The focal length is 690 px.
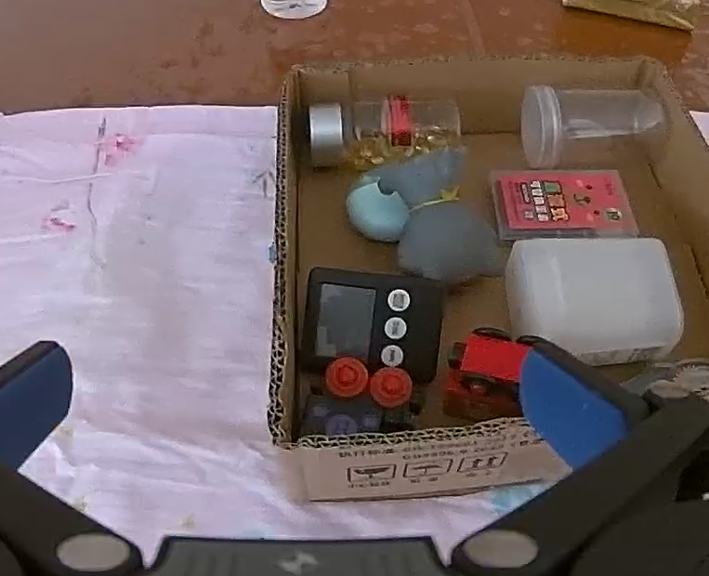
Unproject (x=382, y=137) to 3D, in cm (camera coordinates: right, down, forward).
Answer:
(1.7, -8.8, 39.9)

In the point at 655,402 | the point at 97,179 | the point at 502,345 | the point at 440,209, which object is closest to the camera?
the point at 655,402

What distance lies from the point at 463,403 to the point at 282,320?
0.092 metres

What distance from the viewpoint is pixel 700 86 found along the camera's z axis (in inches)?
20.47

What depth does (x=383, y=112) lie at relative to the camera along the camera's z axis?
0.402 metres

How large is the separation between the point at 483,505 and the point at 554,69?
27.0 centimetres

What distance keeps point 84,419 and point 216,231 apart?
14.2cm

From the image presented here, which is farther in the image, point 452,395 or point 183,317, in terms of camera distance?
point 183,317

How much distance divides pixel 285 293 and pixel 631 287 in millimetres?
170

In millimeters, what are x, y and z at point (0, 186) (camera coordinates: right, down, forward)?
(-244, -65, 430)

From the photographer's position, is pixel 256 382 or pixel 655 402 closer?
pixel 655 402

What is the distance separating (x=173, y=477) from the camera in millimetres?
324

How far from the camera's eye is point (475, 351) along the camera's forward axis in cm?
30.4

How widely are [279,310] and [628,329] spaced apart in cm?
16.8

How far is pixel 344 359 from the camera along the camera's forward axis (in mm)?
320

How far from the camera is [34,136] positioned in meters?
0.456

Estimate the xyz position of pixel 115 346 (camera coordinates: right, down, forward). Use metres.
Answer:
(-0.129, 0.035, 0.362)

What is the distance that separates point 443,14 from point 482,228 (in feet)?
0.949

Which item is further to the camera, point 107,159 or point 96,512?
point 107,159

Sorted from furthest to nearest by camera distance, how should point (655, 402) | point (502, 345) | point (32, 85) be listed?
1. point (32, 85)
2. point (502, 345)
3. point (655, 402)

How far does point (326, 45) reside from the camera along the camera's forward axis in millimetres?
534

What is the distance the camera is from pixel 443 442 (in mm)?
265

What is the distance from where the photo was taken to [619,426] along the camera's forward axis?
0.103m
